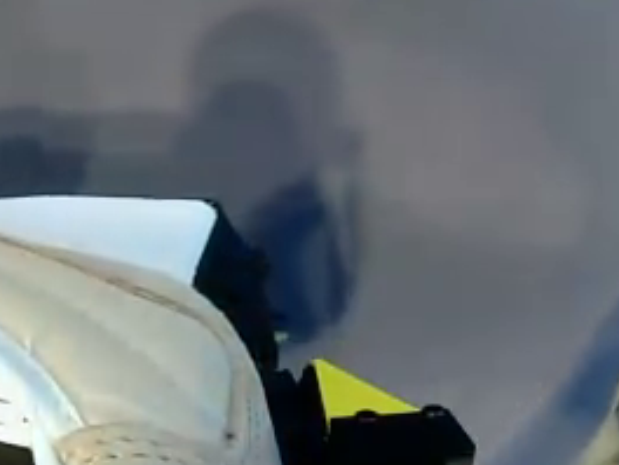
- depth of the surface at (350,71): 33.5 centimetres
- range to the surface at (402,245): 36.7 centimetres
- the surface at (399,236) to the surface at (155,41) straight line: 22.5 centimetres
